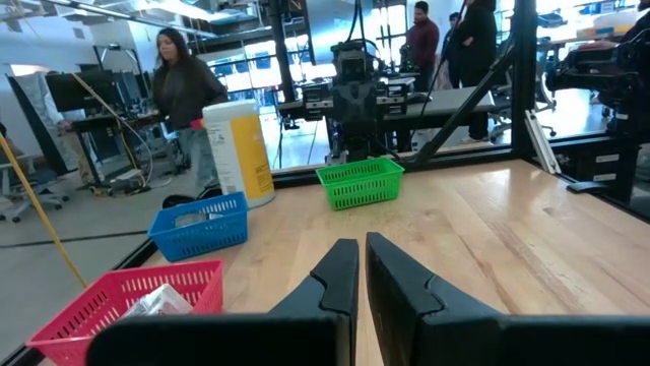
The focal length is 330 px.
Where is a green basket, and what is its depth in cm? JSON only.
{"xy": [360, 183], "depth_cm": 59.5}
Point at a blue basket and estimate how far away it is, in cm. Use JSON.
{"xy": [199, 238], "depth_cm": 51.0}
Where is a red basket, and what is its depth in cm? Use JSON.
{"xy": [62, 341], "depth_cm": 28.9}
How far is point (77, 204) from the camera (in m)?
3.769
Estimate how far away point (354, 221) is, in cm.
55.8
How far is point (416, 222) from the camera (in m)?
0.520
